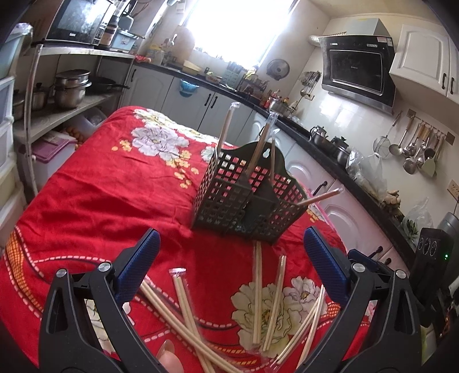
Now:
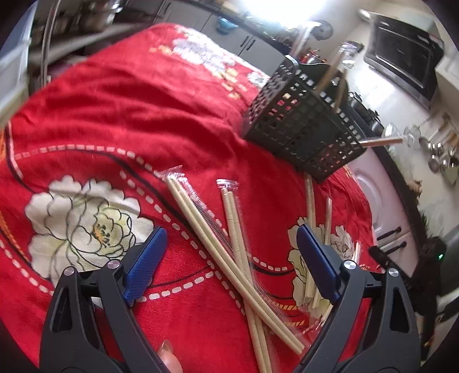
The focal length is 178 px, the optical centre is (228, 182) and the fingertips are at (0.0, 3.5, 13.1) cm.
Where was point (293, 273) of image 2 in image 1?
[237, 327]
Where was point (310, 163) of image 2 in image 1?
[257, 232]
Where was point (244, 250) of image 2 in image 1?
[191, 316]
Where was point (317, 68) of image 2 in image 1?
[246, 148]
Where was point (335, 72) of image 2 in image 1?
[264, 145]
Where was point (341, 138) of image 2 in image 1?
[277, 208]
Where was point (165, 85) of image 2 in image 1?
[124, 196]
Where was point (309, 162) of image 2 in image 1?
[256, 231]
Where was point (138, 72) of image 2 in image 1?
[103, 184]
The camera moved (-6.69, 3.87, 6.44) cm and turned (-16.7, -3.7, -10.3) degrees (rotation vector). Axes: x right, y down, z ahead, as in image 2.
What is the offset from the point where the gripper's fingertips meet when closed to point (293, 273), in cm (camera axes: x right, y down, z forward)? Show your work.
Match in image 1: (237, 327)
Lens distortion: too large to triangulate
Estimated depth ≈ 14.9 cm
Right of the camera ≈ 6.3 cm
Down from the camera ≈ 8.8 cm
Offset = (right, down, depth) - fingertips = (6.3, 8.8, 14.9) - (0.0, 3.5, 13.1) = (6.3, 5.3, 1.8) cm
Between the fingers? no
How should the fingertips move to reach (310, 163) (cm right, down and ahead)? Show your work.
Match in image 1: (257, 232)
Lens distortion: too large to triangulate
Estimated depth ≈ 26.1 cm
Right of the camera ≈ 13.1 cm
Down from the camera ≈ -3.0 cm
Offset = (right, down, depth) - fingertips = (13.1, -3.0, 26.1) - (0.0, 3.5, 13.1) = (13.1, -6.5, 13.0) cm
Between the fingers? no
